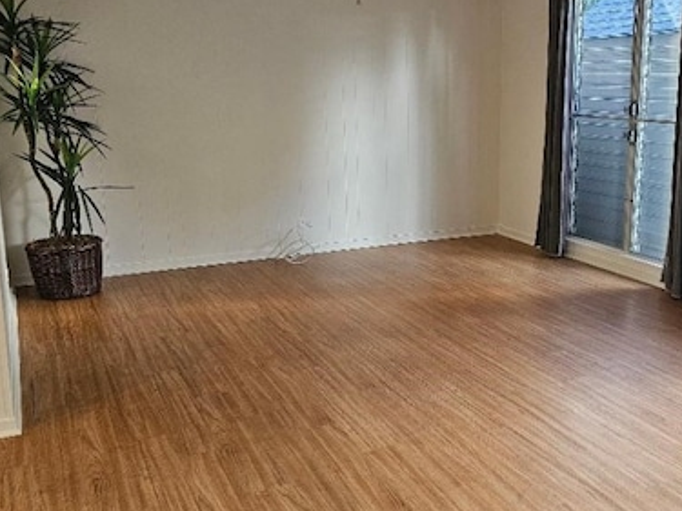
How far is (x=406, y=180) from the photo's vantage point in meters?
6.64

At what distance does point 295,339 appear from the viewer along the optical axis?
4.36 metres

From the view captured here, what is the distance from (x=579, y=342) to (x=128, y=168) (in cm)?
345

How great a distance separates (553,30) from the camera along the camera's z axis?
5767mm

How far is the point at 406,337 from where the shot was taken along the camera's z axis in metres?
4.33

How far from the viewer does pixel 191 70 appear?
576 centimetres

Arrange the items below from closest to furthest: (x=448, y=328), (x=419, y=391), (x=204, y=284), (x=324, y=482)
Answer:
1. (x=324, y=482)
2. (x=419, y=391)
3. (x=448, y=328)
4. (x=204, y=284)

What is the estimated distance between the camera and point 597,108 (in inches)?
226

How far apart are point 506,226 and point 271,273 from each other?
7.79ft

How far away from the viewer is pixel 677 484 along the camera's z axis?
2.66 meters

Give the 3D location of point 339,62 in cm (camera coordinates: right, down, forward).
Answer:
(-1, -156, 617)

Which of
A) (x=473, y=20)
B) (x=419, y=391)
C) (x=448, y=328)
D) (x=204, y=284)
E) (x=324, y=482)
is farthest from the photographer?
(x=473, y=20)

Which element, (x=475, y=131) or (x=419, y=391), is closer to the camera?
(x=419, y=391)

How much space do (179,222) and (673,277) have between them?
11.8ft

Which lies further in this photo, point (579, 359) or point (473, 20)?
point (473, 20)

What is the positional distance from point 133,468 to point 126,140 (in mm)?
3237

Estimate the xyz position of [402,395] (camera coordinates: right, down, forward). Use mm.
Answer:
(289, 642, 3546)

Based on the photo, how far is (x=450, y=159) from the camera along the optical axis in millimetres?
6765

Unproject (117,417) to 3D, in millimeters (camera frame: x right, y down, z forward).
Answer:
(-945, 688, 3447)

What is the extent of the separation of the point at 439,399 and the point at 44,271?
2.91 metres

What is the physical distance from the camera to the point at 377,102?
251 inches

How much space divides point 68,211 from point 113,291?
618 mm

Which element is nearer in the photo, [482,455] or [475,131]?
[482,455]
